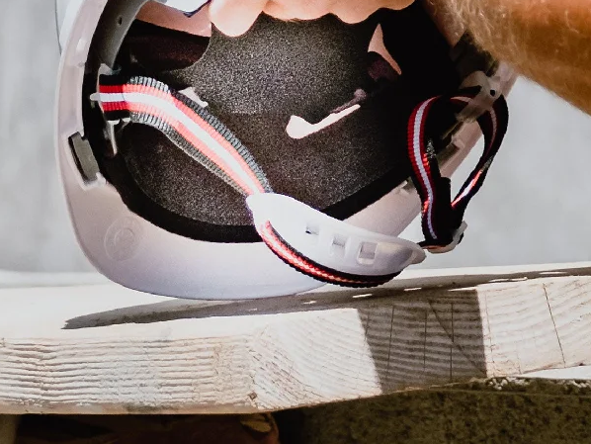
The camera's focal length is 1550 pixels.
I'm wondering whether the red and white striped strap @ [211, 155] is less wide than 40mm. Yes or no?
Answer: yes
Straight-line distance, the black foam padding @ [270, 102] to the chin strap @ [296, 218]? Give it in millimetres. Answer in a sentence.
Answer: The distance of the black foam padding @ [270, 102] from the chin strap @ [296, 218] is about 111mm.
